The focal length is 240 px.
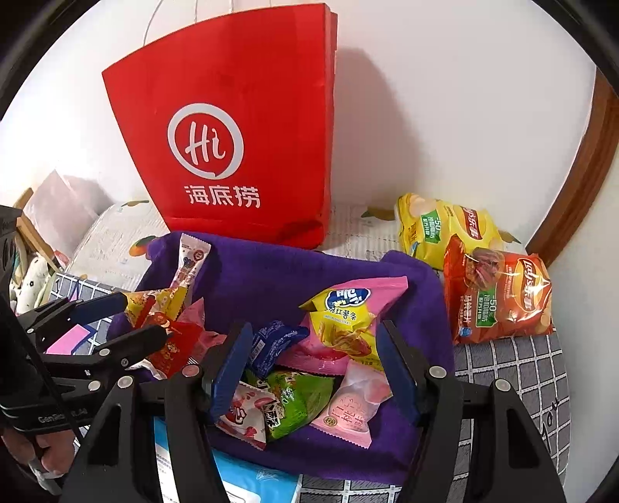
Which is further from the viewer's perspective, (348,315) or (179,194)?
(179,194)

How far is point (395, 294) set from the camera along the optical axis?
7.61 inches

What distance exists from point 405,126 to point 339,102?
9.3 centimetres

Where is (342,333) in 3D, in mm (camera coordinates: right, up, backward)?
(21, -54, -177)

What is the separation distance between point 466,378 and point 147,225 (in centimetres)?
52.1

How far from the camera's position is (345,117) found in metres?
0.265

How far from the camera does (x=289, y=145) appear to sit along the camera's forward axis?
0.184 metres

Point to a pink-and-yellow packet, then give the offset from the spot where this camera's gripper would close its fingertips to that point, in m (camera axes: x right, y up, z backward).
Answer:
[344,325], offset (0.022, -0.011, -0.048)

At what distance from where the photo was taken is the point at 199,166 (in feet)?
0.674

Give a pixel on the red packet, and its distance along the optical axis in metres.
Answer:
(174, 344), 0.151 metres

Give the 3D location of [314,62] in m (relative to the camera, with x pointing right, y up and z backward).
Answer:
(0.000, 0.143, -0.124)

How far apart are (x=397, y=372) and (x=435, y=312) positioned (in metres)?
0.154

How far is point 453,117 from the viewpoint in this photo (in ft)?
0.769

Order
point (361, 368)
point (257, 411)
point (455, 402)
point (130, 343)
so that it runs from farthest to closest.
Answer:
1. point (361, 368)
2. point (257, 411)
3. point (130, 343)
4. point (455, 402)

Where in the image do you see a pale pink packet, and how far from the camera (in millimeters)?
[356,402], 174 millimeters

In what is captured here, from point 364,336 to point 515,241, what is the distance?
1.281 ft

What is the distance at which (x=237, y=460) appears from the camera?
12.6 centimetres

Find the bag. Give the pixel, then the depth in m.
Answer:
[240,136], 0.176 m

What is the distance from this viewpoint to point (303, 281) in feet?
0.848

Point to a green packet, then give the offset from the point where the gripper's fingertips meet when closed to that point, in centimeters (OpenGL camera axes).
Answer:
(298, 395), offset (-1.3, -5.7, -2.2)

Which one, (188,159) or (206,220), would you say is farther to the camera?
(206,220)

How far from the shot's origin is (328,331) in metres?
0.183
